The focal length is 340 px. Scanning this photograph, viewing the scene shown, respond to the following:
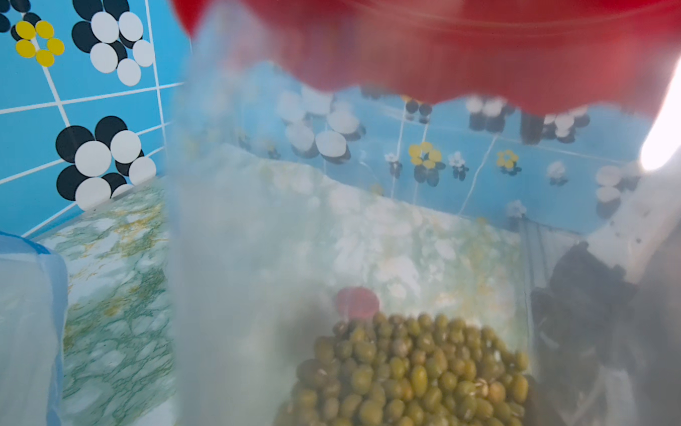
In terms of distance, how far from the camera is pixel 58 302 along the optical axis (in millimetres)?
208

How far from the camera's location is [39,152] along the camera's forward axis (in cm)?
58.8

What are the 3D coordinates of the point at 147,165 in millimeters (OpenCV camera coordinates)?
(-363, -87, 748)

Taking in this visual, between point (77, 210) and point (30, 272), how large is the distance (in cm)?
52.3

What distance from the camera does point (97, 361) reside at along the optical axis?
16.50 inches

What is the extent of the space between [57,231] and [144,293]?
197 mm

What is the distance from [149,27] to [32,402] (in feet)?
2.181

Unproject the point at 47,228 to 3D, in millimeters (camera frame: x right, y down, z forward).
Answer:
(-433, 23, 617)

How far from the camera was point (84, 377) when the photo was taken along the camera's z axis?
404 millimetres

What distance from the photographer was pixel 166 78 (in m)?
0.745

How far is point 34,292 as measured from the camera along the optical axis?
202 mm

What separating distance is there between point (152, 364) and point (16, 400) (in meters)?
0.253

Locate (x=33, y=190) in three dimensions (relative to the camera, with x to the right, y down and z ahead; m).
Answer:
(-0.431, -0.029, 0.593)

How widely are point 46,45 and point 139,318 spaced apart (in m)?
0.384

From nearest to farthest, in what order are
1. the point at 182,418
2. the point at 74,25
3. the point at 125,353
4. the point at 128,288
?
the point at 182,418 → the point at 125,353 → the point at 128,288 → the point at 74,25

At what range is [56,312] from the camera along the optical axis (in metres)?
0.206

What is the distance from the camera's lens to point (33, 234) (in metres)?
0.604

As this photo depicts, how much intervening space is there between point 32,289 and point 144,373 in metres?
0.247

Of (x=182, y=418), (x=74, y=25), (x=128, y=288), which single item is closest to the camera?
(x=182, y=418)

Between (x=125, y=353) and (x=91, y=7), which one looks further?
(x=91, y=7)

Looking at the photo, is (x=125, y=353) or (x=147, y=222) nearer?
(x=125, y=353)

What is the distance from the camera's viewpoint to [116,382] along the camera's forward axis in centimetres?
39.9
